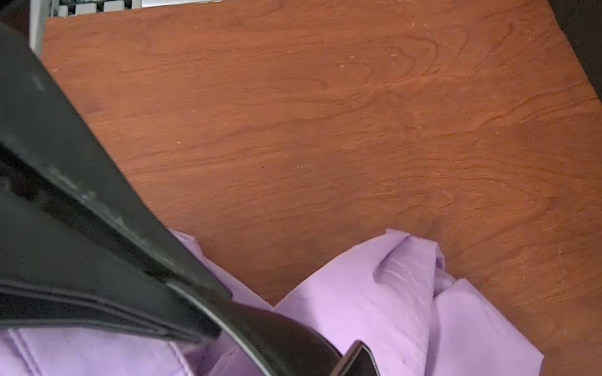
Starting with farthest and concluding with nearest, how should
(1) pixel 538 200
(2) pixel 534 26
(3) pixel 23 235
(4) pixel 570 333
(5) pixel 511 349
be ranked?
(2) pixel 534 26
(1) pixel 538 200
(4) pixel 570 333
(5) pixel 511 349
(3) pixel 23 235

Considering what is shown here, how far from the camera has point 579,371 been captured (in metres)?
0.274

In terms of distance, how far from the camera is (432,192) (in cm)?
34.1

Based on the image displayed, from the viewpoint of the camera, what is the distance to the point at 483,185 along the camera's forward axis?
0.341 metres

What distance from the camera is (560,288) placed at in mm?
301

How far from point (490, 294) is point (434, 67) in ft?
0.707

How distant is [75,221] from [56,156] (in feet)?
0.049

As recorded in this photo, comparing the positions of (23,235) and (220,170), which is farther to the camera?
(220,170)

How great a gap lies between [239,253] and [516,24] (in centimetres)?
36.1

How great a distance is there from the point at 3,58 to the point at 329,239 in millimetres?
256

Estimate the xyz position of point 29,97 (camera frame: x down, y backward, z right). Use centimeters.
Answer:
(-1.8, -9.7, -6.0)

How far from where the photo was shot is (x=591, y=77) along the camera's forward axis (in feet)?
1.216

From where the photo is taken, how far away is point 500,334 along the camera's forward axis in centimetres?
26.0

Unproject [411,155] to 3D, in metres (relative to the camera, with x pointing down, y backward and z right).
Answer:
(-0.027, -0.358, 0.102)

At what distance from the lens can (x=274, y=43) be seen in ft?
1.368

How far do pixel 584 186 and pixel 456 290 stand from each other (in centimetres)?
17.4

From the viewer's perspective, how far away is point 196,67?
0.408m

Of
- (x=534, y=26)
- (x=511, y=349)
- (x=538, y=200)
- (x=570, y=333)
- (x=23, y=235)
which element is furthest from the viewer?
(x=534, y=26)

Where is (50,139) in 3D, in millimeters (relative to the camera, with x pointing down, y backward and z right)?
(-10, -96, -56)

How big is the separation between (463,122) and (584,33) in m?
0.142

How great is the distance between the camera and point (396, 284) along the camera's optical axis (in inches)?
10.24

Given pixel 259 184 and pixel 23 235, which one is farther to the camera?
pixel 259 184

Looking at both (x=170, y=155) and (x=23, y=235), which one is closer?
(x=23, y=235)
